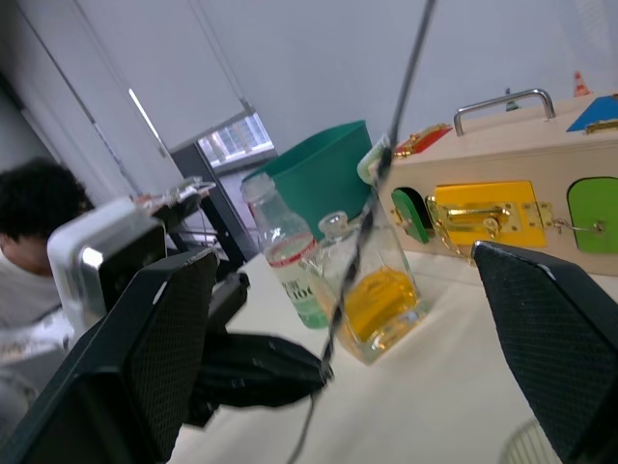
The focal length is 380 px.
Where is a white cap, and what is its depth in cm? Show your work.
Pixel: (261, 184)
Endpoints: (242, 195), (270, 178)
Apparent size = sqrt((270 - 242)^2 + (195 - 178)^2) = 33 px
True size ≈ 3.6 cm
Distance from the camera = focal length * true size / apparent size = 380 * 3.6 / 33 = 41.5 cm
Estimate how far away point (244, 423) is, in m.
0.365
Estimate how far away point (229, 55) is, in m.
1.201
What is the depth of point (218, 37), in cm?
118.5
